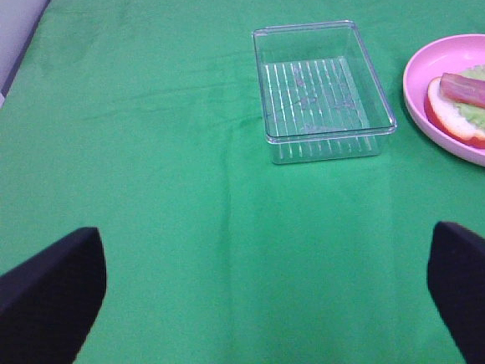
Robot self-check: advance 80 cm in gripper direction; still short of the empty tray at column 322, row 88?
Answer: No.
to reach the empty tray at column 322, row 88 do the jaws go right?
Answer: Yes.
